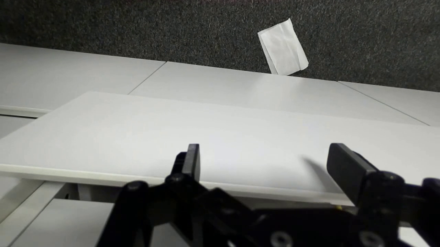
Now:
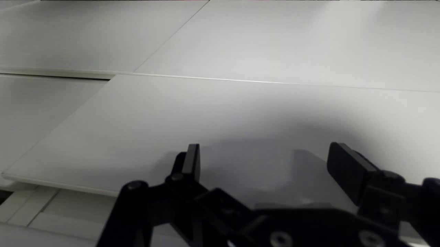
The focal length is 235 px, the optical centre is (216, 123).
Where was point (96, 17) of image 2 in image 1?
[52, 64]
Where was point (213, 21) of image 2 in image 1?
[172, 79]
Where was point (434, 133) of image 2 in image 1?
hidden
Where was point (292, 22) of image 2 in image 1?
[239, 86]
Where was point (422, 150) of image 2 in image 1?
hidden
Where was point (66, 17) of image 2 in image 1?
[17, 61]
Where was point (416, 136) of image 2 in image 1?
hidden
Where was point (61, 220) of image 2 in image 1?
out of view
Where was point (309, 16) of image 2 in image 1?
[251, 84]
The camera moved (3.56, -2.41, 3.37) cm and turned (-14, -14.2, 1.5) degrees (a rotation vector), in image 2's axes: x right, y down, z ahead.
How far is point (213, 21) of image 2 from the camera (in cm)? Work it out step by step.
Same point in image 1: (172, 79)
Lens distortion: small
With the camera's turn undone = (172, 79) rotated by (14, 14.2, -1.5) degrees = (228, 17)
Shift in x = 228 - 213 = 15 px
Pixels from centre = 228 - 216 = 12 px
Depth = (focal length × move right - pixels from centre × move ahead) / shift = (235 × 3.56 - 12 × 3.37) / 15 = (836.6 - 40.44) / 15 = 796.16 / 15 = 53.1 cm
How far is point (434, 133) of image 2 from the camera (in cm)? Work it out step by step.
Same point in image 1: hidden, so can't triangulate
Estimated depth ≈ 20.1 cm
